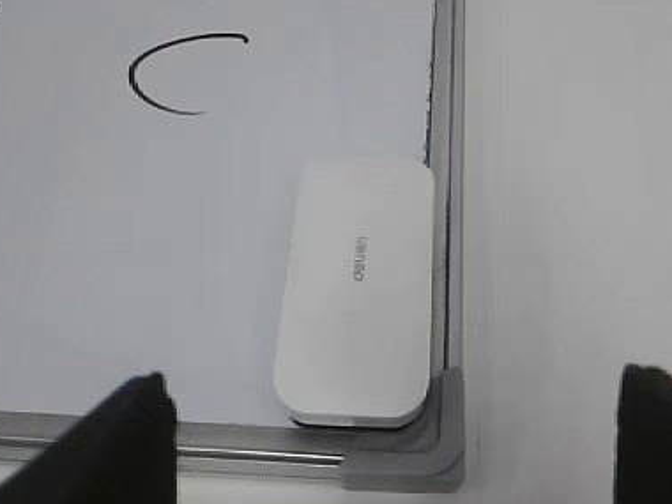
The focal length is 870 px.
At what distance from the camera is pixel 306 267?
36.5cm

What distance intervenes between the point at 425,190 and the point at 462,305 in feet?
0.18

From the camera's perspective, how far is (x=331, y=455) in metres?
0.34

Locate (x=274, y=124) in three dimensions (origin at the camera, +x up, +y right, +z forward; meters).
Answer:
(0.066, -0.031, 0.450)

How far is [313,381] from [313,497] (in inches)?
1.86

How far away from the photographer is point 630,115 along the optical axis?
45.5 centimetres

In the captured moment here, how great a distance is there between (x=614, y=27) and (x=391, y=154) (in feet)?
0.57

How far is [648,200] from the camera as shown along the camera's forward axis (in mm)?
418

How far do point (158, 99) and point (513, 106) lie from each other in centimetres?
18.9

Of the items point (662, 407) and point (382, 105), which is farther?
point (382, 105)

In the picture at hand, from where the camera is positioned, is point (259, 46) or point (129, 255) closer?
point (129, 255)

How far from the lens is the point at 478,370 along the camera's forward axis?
14.47 inches

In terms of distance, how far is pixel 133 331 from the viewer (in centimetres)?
38.0

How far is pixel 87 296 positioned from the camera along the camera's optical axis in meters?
0.39

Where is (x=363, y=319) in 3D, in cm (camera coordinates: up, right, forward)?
(-2.7, 1.1, 34.5)

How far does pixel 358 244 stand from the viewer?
0.37m

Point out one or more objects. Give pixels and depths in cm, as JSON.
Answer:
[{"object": "eraser", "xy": [356, 290], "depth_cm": 35.4}]

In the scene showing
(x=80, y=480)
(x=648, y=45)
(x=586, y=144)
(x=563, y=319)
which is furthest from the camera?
(x=648, y=45)
